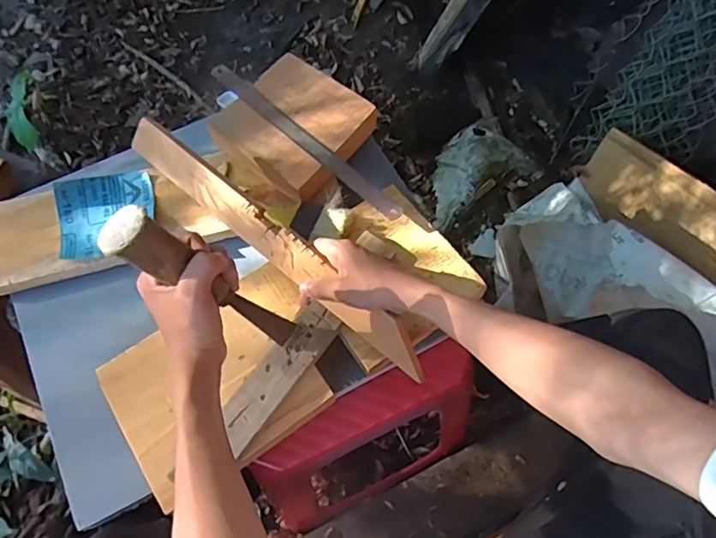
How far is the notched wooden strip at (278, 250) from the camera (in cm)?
54.5
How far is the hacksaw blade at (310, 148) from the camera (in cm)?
62.8
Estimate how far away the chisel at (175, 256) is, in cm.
45.0
